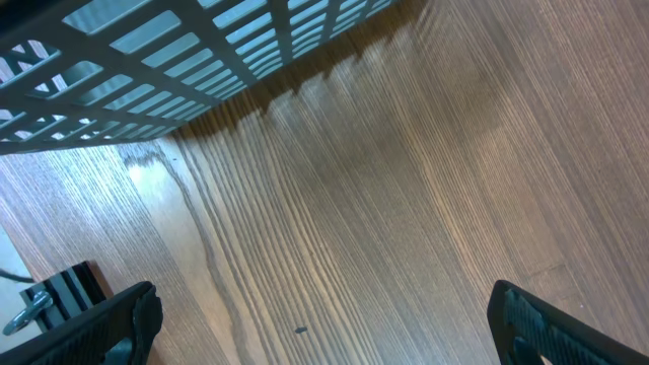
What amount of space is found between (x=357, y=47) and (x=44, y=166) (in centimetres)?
34.6

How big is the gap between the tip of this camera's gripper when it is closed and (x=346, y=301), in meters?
0.27

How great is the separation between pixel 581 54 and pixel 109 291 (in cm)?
55.7

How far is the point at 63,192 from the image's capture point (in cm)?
33.8

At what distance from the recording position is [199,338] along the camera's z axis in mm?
348

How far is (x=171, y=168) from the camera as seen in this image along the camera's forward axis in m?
0.34

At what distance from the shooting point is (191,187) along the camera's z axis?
0.34 meters

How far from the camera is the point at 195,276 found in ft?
1.13

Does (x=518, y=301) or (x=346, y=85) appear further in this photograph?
(x=346, y=85)

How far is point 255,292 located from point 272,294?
0.02 meters

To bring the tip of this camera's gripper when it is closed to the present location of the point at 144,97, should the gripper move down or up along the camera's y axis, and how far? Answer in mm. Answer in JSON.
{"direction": "up", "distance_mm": 82}

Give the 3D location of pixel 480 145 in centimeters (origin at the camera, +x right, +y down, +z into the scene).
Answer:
(16.2, -4.0, 34.5)

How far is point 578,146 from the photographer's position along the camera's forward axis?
34.7 centimetres

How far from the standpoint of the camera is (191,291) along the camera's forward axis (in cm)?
34.5

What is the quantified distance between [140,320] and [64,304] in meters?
0.33

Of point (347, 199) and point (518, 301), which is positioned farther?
point (347, 199)

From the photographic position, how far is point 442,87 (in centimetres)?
34.1

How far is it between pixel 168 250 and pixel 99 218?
7.9 centimetres

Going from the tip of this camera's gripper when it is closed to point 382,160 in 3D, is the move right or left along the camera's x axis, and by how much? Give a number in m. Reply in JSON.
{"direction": "right", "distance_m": 0.060}

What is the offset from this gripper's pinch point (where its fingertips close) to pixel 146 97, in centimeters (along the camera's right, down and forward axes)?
(-10.1, -8.3, 9.1)

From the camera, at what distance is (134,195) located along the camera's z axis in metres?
0.34

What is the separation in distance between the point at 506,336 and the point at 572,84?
0.36 m

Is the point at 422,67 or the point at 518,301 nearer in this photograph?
the point at 518,301

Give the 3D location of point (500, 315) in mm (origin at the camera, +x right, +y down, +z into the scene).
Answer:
(47, 36, 89)

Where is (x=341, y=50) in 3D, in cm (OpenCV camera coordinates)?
(1.6, -13.7, 33.7)
